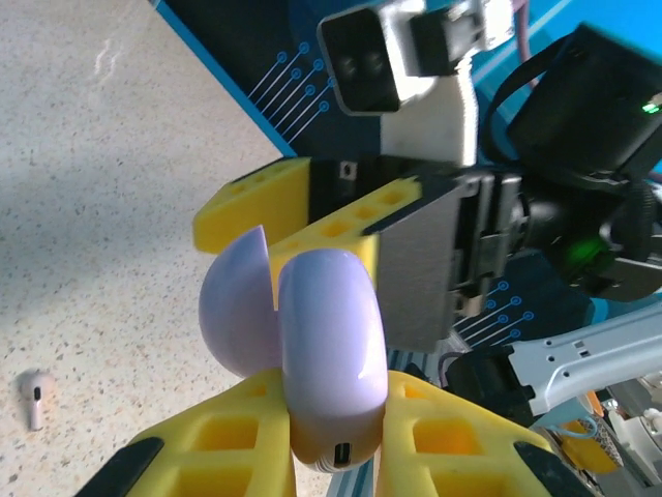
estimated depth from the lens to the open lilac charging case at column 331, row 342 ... 0.071m.
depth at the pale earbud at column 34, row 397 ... 0.229m.
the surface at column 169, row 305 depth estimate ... 0.346m.
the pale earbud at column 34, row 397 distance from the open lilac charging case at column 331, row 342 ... 0.243m.
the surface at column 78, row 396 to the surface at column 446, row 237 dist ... 0.255m.
